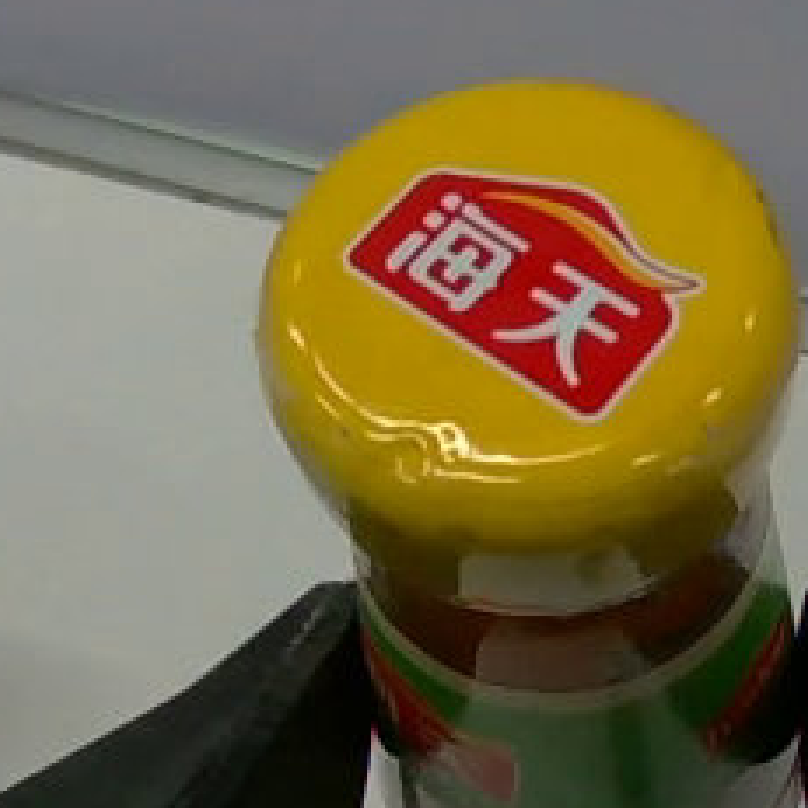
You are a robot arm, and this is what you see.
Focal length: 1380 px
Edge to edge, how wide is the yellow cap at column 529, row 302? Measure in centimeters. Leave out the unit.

3.1

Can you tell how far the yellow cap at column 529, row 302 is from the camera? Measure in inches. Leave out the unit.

3.1

